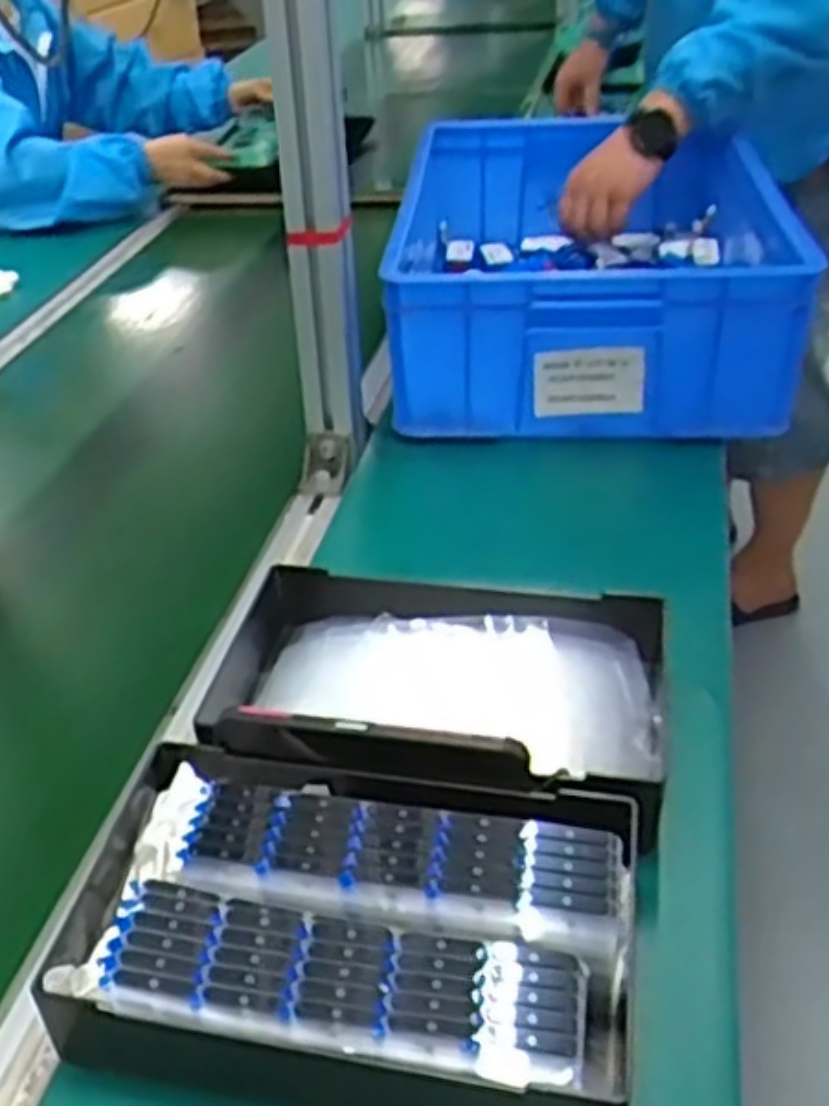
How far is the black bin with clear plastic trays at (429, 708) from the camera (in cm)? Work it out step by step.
Endpoints: (218, 666), (663, 770)
True size ≈ 26.8 cm
Apparent size = √((663 - 218)² + (770 - 666)²) = 457 px
Focal length ≈ 1110 px
Depth = focal length × true size / apparent size = 1110 × 26.8 / 457 = 65.1 cm
